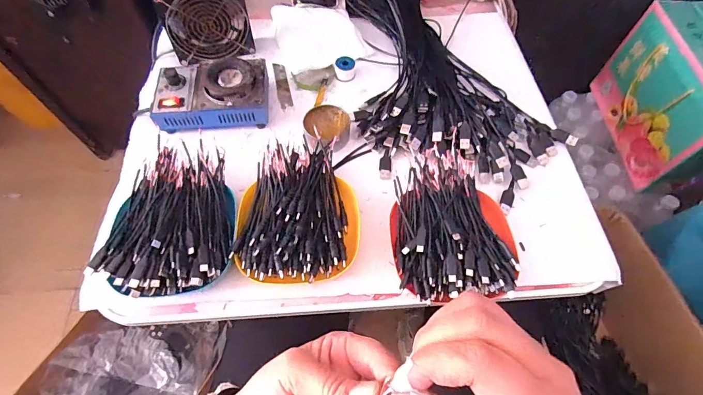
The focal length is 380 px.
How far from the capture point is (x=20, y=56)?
842 millimetres

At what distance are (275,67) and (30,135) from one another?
96.8 centimetres

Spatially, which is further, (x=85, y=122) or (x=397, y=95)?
(x=85, y=122)

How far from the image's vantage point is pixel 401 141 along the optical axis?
19.71 inches

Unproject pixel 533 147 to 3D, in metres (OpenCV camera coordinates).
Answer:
(0.247, -0.068, 0.512)

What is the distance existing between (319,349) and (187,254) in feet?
0.684

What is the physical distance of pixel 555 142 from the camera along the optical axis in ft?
1.701

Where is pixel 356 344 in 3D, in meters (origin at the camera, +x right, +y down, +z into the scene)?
(0.003, 0.090, 0.232)

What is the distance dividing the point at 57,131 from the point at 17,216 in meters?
0.271

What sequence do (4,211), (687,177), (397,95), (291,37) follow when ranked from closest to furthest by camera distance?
(397,95)
(291,37)
(687,177)
(4,211)

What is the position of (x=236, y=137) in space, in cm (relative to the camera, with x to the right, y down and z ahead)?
(-15.9, -8.2, 52.0)

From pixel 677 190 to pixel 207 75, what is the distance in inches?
36.74

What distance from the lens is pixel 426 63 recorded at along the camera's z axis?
0.553 metres

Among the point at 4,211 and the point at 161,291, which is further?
the point at 4,211

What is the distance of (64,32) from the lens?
0.716m

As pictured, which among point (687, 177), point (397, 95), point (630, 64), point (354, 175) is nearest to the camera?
point (354, 175)

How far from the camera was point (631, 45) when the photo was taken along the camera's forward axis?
82.3 centimetres

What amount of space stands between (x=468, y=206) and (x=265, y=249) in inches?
8.88

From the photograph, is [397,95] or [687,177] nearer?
[397,95]

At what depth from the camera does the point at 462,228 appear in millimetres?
399

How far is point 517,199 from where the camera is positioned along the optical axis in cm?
48.3

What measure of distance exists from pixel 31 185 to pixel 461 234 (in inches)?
50.85

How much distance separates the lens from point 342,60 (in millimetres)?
570
